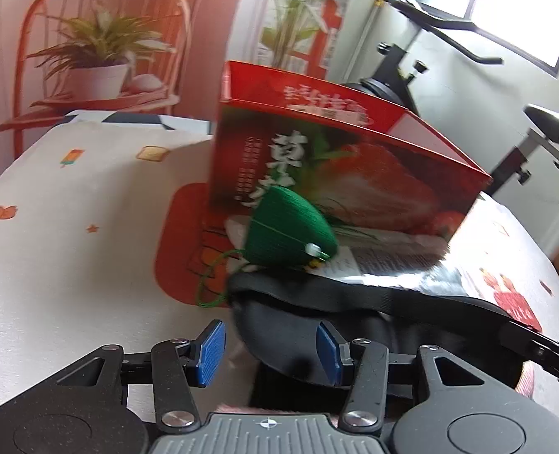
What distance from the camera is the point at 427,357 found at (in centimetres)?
8.3

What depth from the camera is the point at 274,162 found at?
264 millimetres

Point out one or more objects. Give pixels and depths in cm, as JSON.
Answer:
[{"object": "tabletop", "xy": [47, 264], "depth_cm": 21.3}, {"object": "black padded eye mask", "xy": [358, 314], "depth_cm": 20.0}, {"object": "red strawberry box", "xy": [358, 169], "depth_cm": 27.7}, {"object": "green stuffed pouch", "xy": [289, 231], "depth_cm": 20.8}]

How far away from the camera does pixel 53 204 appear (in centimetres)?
27.1

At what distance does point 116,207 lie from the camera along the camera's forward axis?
0.291m

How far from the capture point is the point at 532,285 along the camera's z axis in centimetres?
39.6

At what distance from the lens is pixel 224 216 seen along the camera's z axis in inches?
11.57

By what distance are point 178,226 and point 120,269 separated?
77mm

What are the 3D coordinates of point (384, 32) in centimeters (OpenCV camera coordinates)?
(51.6, -96.3, 123.9)

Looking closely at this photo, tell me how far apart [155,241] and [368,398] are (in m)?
0.248

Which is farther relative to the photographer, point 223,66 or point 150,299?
point 223,66

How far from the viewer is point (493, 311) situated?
0.185 m

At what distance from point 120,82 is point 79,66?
0.115 meters

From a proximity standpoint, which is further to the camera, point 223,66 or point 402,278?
point 223,66

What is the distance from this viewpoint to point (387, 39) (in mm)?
1234

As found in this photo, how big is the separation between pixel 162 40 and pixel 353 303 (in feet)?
2.366

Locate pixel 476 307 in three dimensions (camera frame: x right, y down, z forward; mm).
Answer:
(147, 56, 191)

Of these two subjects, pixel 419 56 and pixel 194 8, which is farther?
pixel 419 56
